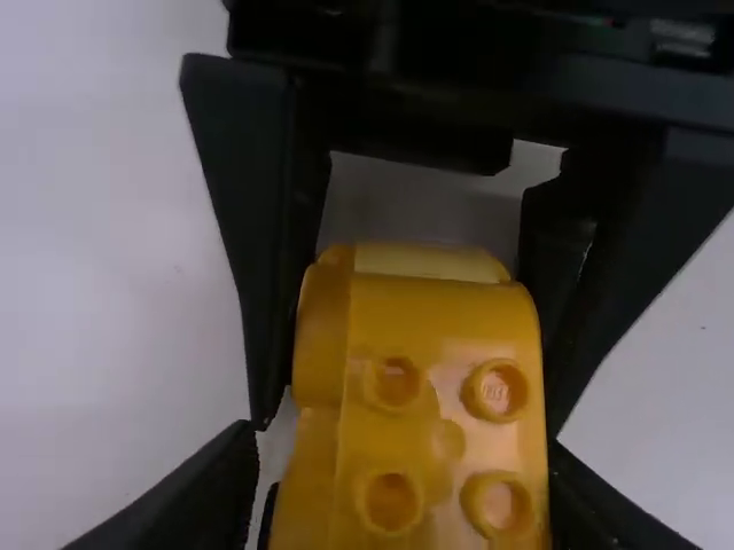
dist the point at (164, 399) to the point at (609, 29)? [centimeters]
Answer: about 12.9cm
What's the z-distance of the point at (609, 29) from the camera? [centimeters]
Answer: about 7.2cm
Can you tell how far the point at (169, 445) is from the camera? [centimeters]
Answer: about 11.7cm
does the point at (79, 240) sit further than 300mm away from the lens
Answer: no
